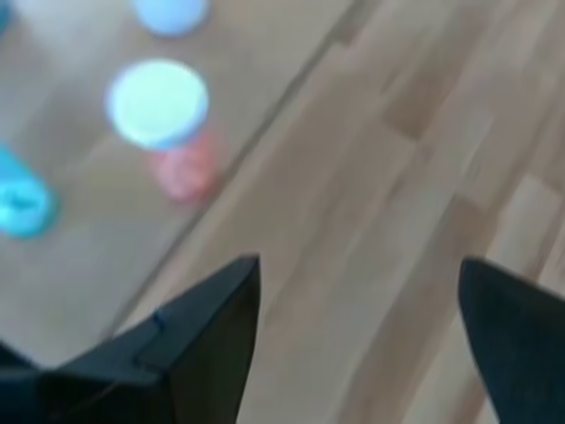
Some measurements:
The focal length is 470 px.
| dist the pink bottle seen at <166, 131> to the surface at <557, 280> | 32.7 centimetres. |
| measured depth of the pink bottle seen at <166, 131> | 13.7 centimetres. |
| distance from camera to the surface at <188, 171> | 17.8 centimetres. |
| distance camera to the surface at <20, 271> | 18.4 centimetres. |
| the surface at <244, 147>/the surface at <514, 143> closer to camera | The surface at <244, 147>. |
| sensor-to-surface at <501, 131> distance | 37.8 centimetres. |
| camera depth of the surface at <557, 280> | 34.2 centimetres. |
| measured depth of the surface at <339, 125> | 37.4 centimetres. |
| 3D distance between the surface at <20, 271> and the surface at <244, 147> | 9.7 centimetres. |
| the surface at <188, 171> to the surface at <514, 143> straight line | 30.6 centimetres. |
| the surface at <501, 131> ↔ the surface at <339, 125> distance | 13.9 centimetres. |
